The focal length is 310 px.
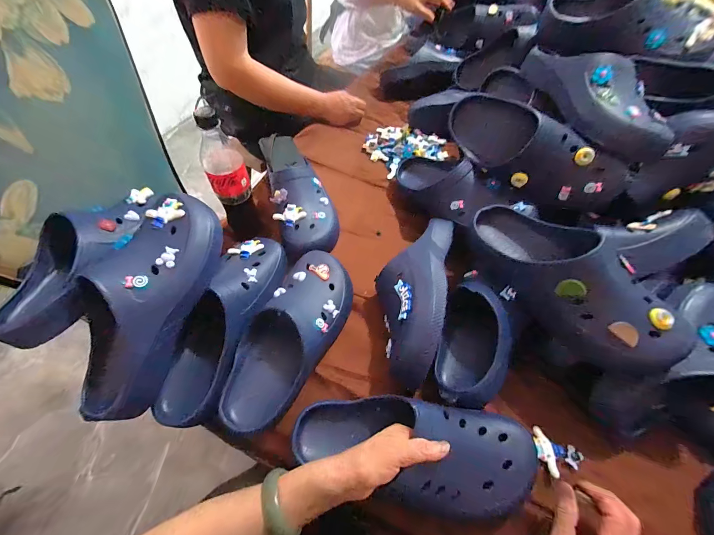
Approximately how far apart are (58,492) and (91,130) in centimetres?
99.2

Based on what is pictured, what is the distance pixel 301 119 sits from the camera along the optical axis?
2.770 ft

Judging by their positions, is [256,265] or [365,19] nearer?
[256,265]

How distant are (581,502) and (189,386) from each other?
1.595 feet

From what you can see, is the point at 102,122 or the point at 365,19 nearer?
the point at 102,122

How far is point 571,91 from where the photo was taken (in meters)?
0.508

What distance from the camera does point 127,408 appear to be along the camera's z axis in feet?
1.175

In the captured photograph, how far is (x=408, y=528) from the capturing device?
378 millimetres

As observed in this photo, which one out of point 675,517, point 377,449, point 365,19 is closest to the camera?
point 377,449

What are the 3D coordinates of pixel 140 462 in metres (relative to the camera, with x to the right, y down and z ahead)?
(-0.620, 0.558, 0.895)

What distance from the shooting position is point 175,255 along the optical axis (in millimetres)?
383

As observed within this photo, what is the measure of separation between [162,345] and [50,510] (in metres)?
0.926

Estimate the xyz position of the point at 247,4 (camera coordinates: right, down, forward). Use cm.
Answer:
(-21.9, -52.5, 62.5)

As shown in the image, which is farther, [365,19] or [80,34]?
[365,19]

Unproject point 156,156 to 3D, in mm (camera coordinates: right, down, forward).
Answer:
(-392, -217, 613)

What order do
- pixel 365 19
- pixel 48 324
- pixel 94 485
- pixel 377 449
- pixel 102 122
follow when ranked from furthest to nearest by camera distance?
1. pixel 365 19
2. pixel 94 485
3. pixel 102 122
4. pixel 48 324
5. pixel 377 449

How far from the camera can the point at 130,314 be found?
0.344 m

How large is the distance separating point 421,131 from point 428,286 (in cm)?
53.2

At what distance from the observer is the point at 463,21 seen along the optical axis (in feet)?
2.853

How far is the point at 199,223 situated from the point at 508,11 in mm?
943

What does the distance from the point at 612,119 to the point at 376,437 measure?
1.799 feet

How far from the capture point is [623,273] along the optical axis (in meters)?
0.381

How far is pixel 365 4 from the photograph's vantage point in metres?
1.262
